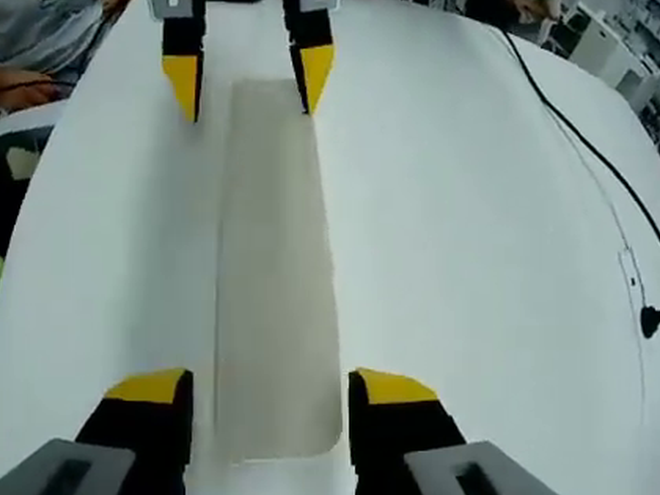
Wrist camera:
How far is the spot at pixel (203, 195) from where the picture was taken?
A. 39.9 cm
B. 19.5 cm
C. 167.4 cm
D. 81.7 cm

B. 19.5 cm

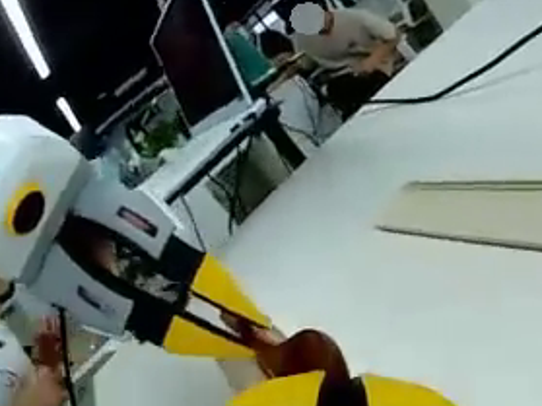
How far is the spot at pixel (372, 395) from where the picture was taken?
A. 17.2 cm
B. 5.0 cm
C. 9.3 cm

C. 9.3 cm

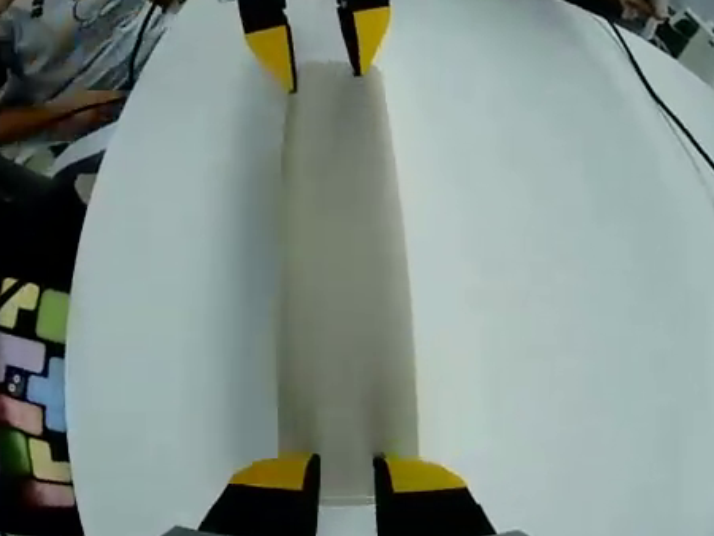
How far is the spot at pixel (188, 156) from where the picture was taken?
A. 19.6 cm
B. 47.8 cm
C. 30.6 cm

A. 19.6 cm

